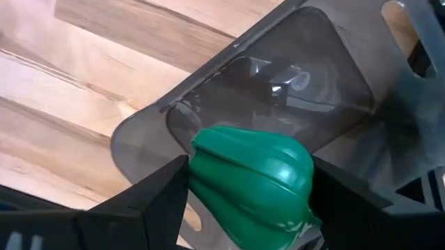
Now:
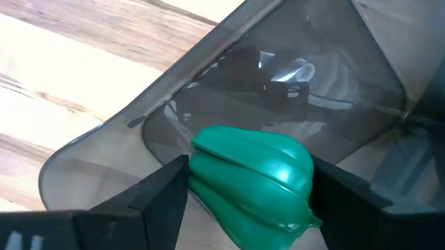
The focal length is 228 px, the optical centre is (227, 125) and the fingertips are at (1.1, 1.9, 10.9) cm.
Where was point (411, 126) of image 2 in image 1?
[376, 119]
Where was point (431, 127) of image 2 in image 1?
[389, 120]
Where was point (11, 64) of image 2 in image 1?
[67, 61]
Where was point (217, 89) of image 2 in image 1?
[226, 87]
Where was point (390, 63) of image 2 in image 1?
[361, 72]
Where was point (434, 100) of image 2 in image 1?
[392, 101]
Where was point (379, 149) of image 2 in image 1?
[352, 138]
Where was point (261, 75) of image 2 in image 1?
[262, 77]
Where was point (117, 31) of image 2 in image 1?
[153, 38]
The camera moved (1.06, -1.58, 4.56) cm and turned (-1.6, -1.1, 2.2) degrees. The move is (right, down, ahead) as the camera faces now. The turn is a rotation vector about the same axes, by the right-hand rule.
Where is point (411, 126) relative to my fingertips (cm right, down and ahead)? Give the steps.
In image 1: (376, 119)
Lens distortion: small
Corrected for the turn = (376, 119) rotated by (1.6, 1.1, -2.2) degrees = (382, 107)
Disparity in x = 382 - 411 = -29 px
Pixels from centre = 382 - 227 = 155 px
Depth = (focal length * move right - pixels from centre * move ahead) / disparity = (228 * 1.06 - 155 * 4.56) / (-29) = (241.68 - 706.8) / (-29) = -465.12 / (-29) = 16.0 cm
Right of the camera ≈ 13.2 cm
Down from the camera ≈ 0.0 cm
From the fingertips = (right, down, depth) - fingertips = (13.2, 0.0, 16.0) - (1.1, 1.9, 10.9) = (12.1, -1.9, 5.1) cm
Between the fingers? no
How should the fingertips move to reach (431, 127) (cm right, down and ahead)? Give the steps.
In image 1: (389, 120)
Lens distortion: small
Corrected for the turn = (389, 120) rotated by (1.6, 1.1, -2.2) degrees = (395, 107)
Disparity in x = 395 - 431 = -36 px
Pixels from centre = 395 - 227 = 168 px
Depth = (focal length * move right - pixels from centre * move ahead) / disparity = (228 * 1.06 - 168 * 4.56) / (-36) = (241.68 - 766.08) / (-36) = -524.4 / (-36) = 14.6 cm
Right of the camera ≈ 13.3 cm
Down from the camera ≈ 0.1 cm
From the fingertips = (right, down, depth) - fingertips = (13.3, 0.1, 14.6) - (1.1, 1.9, 10.9) = (12.2, -1.8, 3.7) cm
Between the fingers? no
